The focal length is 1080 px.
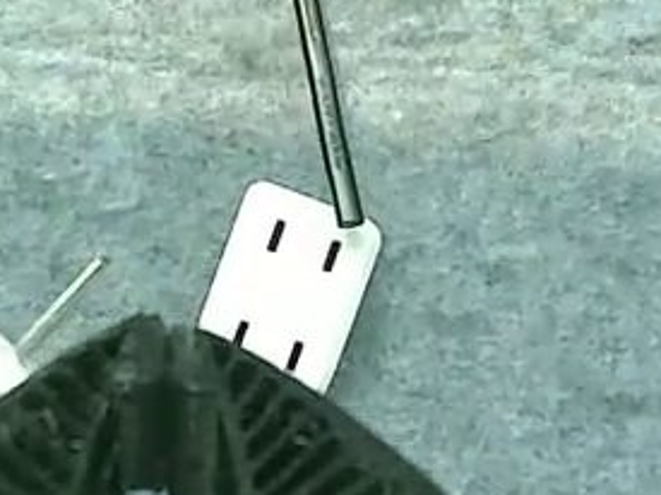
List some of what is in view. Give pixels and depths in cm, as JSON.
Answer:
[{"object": "socket", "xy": [294, 284], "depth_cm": 21.8}]

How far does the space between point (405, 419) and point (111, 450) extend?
0.135 meters

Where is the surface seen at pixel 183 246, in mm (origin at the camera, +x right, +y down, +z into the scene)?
(-31, 0, 229)

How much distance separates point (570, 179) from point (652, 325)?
36 mm

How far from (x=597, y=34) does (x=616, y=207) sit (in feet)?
0.120

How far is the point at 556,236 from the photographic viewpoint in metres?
0.233

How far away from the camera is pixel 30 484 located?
0.096m

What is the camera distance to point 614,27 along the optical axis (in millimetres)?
227

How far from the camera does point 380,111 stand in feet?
0.745

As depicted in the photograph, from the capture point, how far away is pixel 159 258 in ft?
0.753

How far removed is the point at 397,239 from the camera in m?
0.232

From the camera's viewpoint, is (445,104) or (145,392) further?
(445,104)

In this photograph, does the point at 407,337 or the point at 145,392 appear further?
the point at 407,337

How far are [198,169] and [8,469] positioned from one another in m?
0.135

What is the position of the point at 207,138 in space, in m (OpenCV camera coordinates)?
(-0.026, -0.023, 0.226)

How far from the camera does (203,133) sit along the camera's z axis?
0.740ft

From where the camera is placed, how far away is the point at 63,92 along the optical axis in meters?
0.223
